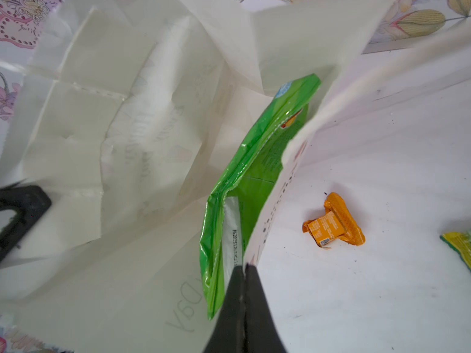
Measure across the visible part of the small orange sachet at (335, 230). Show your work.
Actual size ≈ 5.6 cm
Endpoints: (321, 246), (350, 214)
Size in the image = sqrt((350 - 321)^2 + (246 - 214)^2) = 43 px
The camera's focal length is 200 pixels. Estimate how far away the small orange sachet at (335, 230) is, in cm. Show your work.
Distance = focal length * actual size / size in the image = 200 * 5.6 / 43 = 26.0 cm
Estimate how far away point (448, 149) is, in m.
0.268
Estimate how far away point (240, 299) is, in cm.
7.3
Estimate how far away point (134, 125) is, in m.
0.150
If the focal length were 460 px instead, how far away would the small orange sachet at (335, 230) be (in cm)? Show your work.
Distance = focal length * actual size / size in the image = 460 * 5.6 / 43 = 59.9 cm
